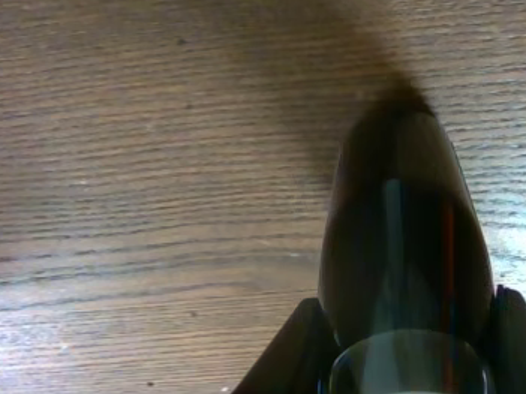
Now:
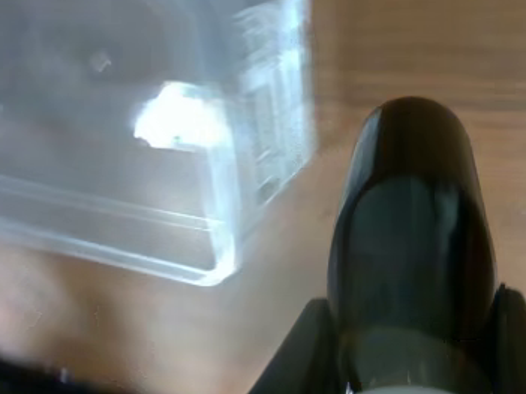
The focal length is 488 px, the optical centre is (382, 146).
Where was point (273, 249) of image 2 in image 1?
out of view
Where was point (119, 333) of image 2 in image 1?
out of view
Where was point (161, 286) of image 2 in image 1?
out of view
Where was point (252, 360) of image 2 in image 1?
out of view
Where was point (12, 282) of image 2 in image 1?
out of view
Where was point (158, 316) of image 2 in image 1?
out of view
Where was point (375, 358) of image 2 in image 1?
on the gripper
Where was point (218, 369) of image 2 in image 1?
out of view
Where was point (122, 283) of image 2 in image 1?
out of view
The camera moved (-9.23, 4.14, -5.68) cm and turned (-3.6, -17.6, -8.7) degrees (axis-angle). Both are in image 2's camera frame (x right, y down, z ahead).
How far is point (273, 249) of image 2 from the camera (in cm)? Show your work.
Match in image 1: out of view, so can't triangulate
Depth by eye ≈ 33.7 cm
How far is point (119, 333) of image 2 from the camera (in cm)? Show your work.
Match in image 1: out of view, so can't triangulate
Depth by eye ≈ 45.3 cm
